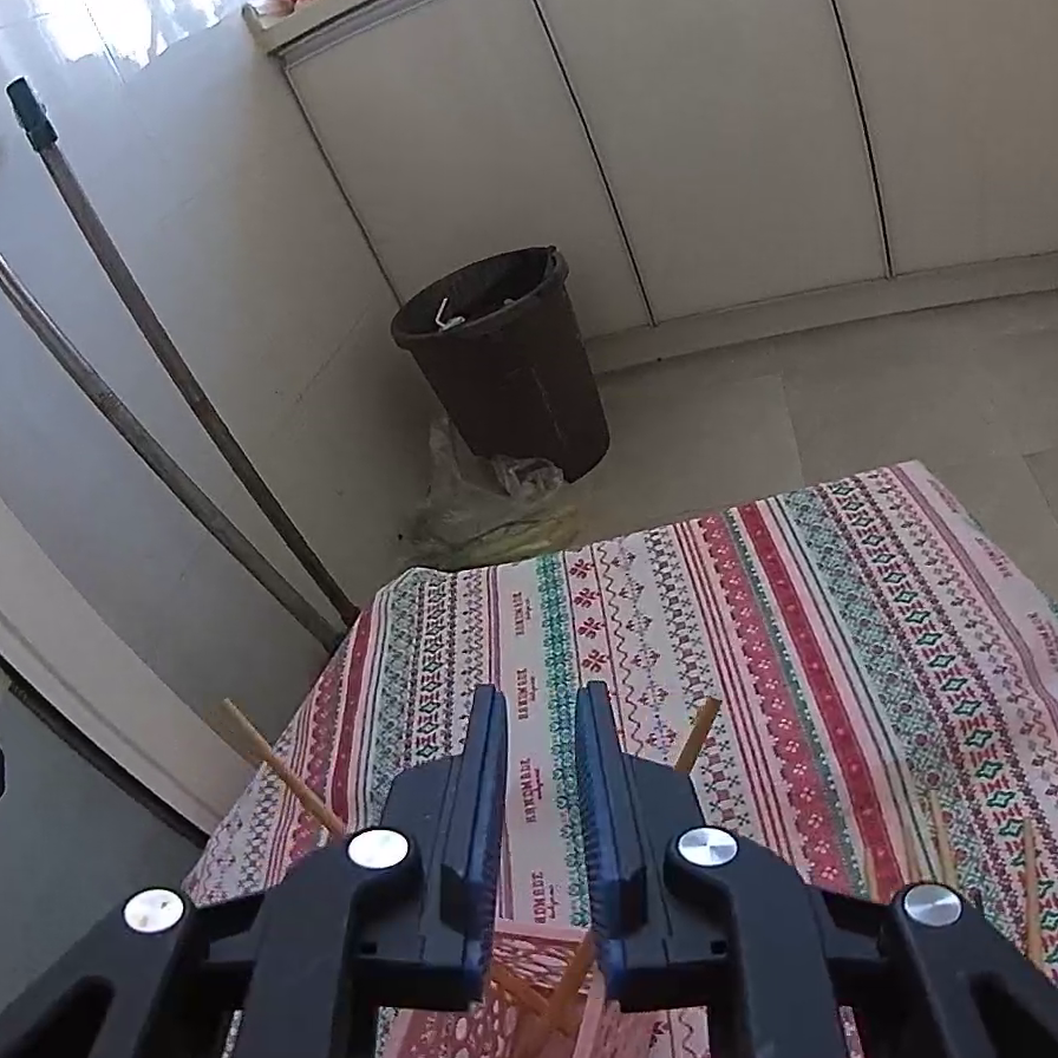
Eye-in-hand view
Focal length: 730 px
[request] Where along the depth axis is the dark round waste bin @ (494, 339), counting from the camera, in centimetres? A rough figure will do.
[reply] 90
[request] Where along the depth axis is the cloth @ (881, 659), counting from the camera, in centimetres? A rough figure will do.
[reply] 37
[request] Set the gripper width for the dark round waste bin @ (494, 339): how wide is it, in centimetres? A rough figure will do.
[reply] 22
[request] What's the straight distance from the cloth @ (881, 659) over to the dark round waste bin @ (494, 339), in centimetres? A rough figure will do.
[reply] 66
